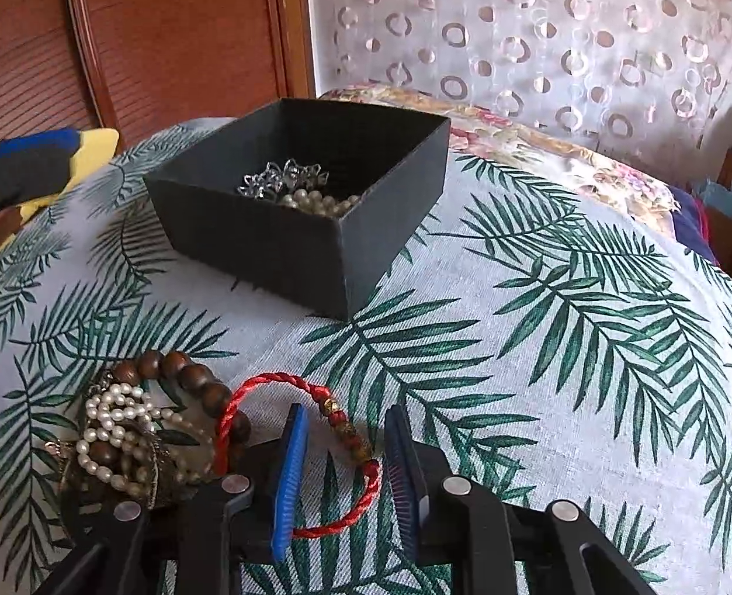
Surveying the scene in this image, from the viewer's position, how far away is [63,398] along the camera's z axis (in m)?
0.130

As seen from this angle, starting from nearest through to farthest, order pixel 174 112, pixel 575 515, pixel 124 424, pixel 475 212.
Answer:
1. pixel 575 515
2. pixel 124 424
3. pixel 475 212
4. pixel 174 112

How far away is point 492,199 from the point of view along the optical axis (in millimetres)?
232

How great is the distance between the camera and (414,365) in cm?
14.4

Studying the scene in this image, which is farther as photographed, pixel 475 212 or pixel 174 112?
pixel 174 112

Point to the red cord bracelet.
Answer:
(341, 431)

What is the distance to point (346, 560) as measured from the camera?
0.304ft

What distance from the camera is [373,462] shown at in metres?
0.115

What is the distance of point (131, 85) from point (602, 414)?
3.553ft

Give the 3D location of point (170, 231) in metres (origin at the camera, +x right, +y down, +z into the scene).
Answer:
(-0.111, -0.040, 0.183)

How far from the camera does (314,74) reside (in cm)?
202.3

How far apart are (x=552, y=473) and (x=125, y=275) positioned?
249 millimetres

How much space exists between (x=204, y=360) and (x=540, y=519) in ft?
0.466

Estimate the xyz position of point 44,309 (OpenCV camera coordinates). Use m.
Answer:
(-0.221, 0.002, 0.174)

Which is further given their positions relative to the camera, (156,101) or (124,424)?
(156,101)

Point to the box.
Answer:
[301, 207]

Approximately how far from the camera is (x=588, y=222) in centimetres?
21.9

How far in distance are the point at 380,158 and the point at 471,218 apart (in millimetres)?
69

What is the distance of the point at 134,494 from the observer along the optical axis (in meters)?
0.094
